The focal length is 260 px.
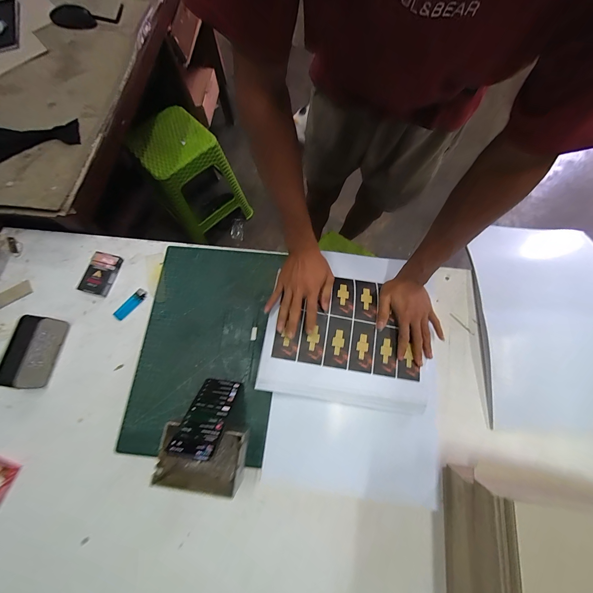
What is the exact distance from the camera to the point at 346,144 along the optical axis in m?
0.59

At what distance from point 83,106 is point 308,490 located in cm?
106.6

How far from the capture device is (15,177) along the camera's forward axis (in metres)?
0.64

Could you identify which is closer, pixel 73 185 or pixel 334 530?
pixel 334 530

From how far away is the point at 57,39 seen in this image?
75.1cm

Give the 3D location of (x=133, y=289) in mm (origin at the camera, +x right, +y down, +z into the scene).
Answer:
(-381, -16, 616)

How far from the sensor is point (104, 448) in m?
0.53

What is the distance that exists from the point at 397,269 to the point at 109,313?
2.198ft

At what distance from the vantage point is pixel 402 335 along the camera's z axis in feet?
1.68

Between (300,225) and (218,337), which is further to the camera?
(218,337)

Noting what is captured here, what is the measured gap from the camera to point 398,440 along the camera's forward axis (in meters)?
0.50

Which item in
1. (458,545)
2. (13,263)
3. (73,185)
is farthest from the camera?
(13,263)

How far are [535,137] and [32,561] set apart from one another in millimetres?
995

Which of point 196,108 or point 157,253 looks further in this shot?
point 196,108

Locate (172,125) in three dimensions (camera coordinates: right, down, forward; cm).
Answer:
(-49.7, -68.5, 106.0)

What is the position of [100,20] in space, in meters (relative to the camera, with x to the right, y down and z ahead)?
(-0.565, -0.794, 0.760)

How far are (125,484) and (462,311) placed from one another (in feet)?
2.60

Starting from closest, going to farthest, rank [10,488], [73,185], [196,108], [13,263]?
[10,488]
[73,185]
[13,263]
[196,108]

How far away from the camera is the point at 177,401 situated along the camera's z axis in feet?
1.77

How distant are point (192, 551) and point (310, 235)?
23.62 inches

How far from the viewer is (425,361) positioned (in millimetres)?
527

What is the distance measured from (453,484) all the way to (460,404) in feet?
0.48

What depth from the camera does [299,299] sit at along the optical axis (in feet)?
1.56
